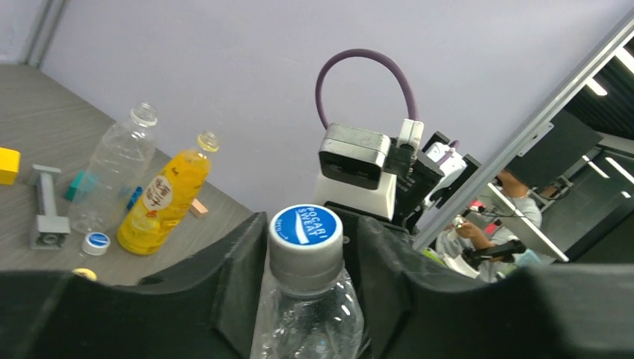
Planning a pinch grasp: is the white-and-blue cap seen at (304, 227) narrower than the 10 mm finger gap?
Nope

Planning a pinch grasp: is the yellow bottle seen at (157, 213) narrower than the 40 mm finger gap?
Nope

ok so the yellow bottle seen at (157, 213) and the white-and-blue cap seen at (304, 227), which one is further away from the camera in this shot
The yellow bottle, by depth.

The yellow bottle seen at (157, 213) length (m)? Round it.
close to 0.22 m

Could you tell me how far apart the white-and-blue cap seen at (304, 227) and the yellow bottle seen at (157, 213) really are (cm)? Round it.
Roughly 40 cm.

